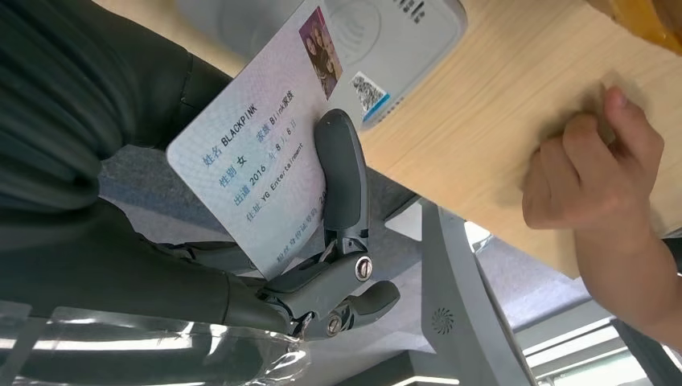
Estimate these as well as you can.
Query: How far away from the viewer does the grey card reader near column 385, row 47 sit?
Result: around 18.1 centimetres
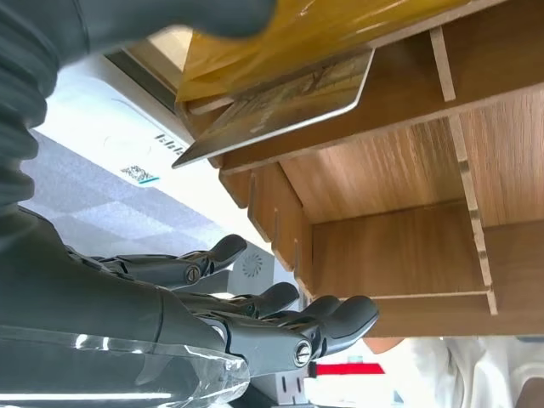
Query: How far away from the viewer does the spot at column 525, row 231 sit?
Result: around 20.8 centimetres
